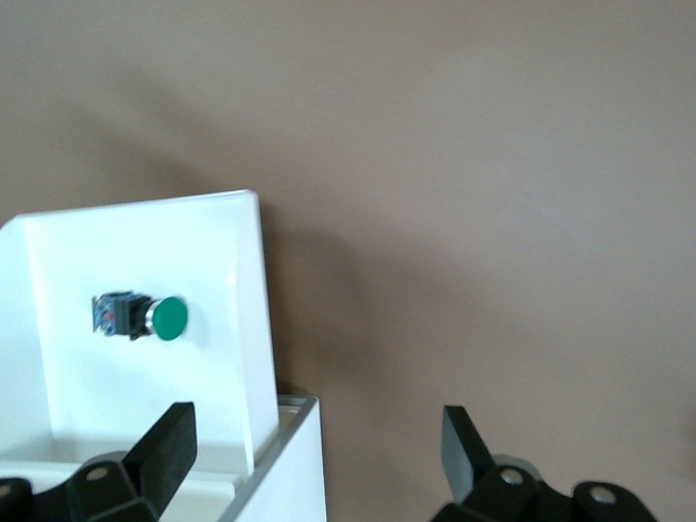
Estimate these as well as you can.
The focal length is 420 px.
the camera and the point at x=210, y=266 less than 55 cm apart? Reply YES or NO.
YES.

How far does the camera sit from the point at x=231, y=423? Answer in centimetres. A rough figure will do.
Approximately 39 cm.

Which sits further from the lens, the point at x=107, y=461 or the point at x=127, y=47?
The point at x=127, y=47.

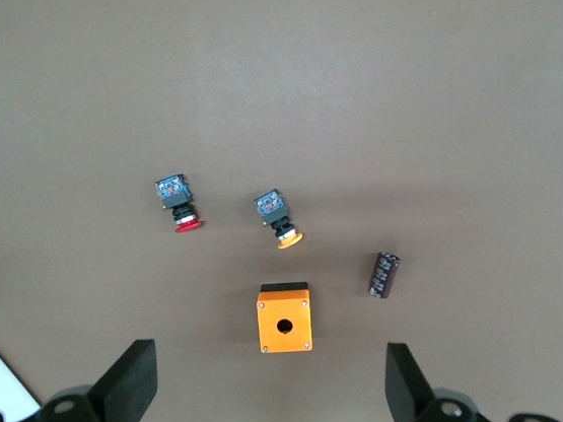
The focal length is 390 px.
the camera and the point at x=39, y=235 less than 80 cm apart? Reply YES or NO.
YES.

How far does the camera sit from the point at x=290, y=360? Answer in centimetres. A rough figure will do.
Approximately 62 cm.

